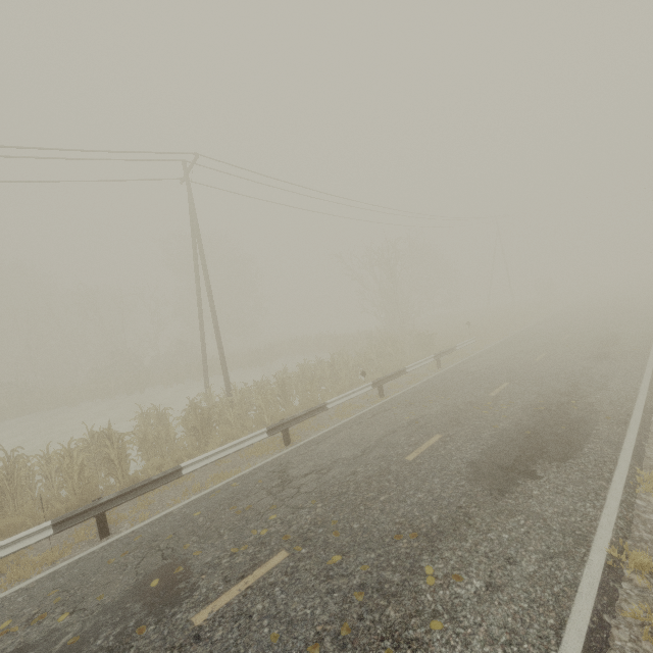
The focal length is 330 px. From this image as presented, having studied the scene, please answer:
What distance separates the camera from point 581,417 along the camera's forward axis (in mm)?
8547

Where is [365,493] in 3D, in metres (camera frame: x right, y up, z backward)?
(0.81, -3.42, -6.70)

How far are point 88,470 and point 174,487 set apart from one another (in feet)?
7.99

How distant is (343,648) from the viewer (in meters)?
3.78

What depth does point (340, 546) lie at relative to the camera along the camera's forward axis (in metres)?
5.35

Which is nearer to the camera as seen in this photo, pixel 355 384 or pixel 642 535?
pixel 642 535

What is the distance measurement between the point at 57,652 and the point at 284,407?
10.7 m

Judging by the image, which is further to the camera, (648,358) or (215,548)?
(648,358)

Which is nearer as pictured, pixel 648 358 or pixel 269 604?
pixel 269 604

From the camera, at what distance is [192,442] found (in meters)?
11.3

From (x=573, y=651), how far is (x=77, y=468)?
1081cm

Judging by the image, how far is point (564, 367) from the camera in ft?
42.2

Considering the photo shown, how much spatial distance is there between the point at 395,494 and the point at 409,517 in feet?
2.45

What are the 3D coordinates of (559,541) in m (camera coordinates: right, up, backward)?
(3.45, -3.18, -4.84)

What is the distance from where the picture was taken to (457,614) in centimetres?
397

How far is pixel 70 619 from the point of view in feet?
15.8

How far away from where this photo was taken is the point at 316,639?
392 cm

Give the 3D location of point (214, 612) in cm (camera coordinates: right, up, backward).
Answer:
(-154, -394, -450)

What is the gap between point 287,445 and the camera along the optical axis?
10.5m

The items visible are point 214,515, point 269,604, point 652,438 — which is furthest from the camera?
point 652,438

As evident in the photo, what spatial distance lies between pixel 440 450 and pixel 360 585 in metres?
4.14

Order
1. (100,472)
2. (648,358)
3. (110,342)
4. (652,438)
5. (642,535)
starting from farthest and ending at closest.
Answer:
(110,342), (648,358), (100,472), (652,438), (642,535)

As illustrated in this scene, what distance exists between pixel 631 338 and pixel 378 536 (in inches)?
701
